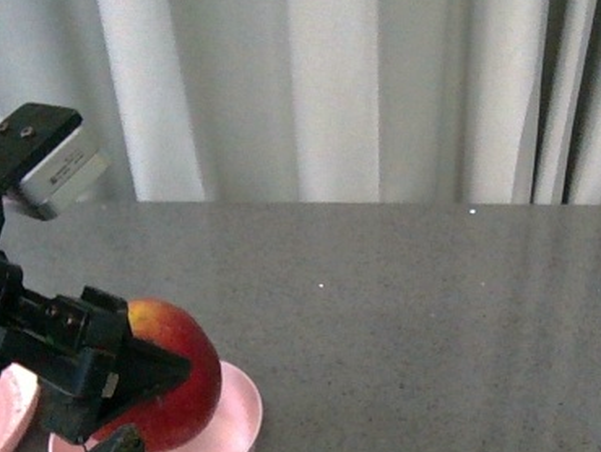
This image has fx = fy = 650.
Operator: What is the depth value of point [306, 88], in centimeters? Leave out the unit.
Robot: 67.9
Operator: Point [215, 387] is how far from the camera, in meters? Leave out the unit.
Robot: 0.371
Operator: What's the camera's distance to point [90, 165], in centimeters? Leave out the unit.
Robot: 29.7
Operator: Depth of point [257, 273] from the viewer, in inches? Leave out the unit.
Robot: 23.7
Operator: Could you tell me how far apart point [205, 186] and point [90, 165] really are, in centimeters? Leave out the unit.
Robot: 45.3
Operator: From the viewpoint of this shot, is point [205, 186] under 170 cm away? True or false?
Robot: True.
